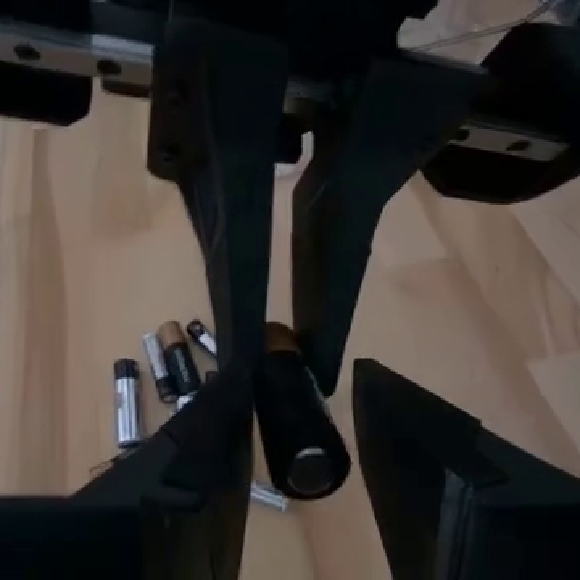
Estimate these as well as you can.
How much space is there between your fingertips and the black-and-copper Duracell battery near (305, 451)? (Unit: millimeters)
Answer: 26
